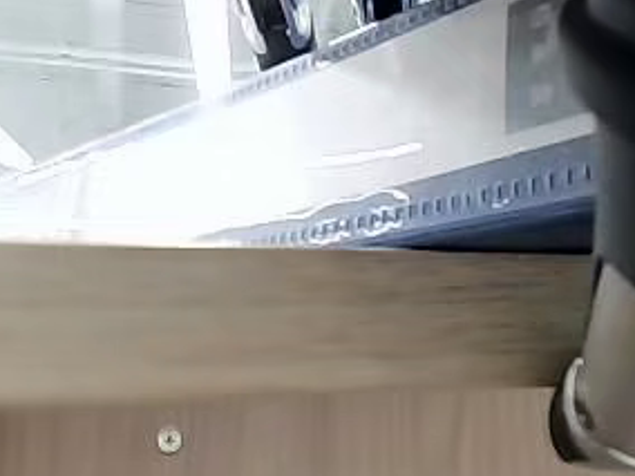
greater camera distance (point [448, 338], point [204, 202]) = point [204, 202]
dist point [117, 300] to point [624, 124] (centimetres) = 7.1
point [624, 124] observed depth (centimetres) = 5.8
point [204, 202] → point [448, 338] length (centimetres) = 6.7
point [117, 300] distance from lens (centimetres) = 10.1
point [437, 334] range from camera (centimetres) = 10.2
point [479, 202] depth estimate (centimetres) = 10.6
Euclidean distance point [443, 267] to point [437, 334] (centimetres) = 1.1
